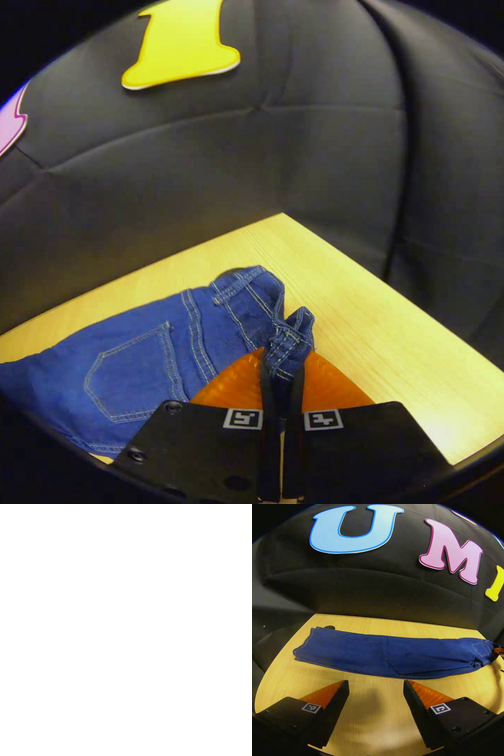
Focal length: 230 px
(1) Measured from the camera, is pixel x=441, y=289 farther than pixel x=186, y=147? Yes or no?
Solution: yes
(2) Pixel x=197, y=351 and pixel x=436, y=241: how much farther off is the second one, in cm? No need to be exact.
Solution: 14 cm
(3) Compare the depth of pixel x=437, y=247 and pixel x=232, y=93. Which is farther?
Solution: pixel x=437, y=247
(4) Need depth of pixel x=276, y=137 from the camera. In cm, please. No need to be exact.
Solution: 30 cm
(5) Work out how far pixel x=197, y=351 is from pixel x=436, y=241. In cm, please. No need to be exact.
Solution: 46 cm
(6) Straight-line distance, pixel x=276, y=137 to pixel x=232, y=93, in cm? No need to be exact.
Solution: 10 cm
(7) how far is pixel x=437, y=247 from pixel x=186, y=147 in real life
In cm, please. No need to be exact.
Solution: 49 cm
